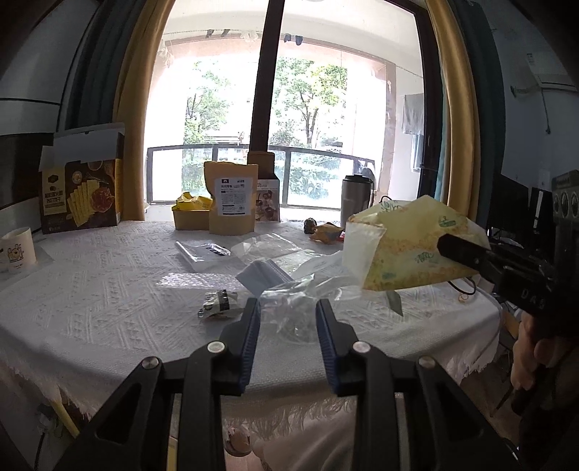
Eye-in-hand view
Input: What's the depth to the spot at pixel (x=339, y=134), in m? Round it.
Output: Roughly 2.29 m.
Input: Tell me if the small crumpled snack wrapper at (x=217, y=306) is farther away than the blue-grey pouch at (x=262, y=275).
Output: No.
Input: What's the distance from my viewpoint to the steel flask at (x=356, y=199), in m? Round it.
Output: It's about 0.60 m away.
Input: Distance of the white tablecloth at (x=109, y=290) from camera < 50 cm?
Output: Yes.
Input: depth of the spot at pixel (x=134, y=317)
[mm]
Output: I'd say 224 mm.
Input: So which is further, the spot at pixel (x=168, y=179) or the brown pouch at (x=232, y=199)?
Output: the spot at pixel (x=168, y=179)
